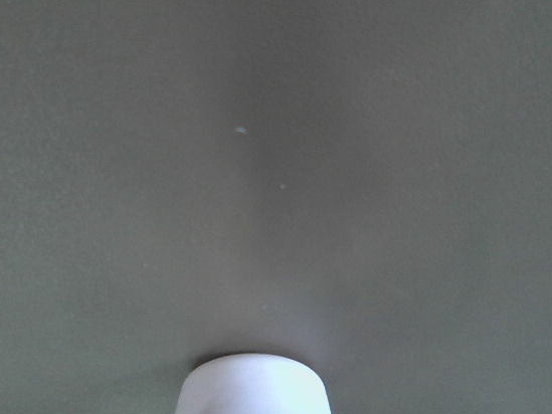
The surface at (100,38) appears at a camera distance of 90 millimeters.
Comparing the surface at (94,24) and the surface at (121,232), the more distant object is the surface at (121,232).
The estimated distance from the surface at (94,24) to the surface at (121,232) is 59 millimeters.
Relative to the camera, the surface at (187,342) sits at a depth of 173 millimeters.
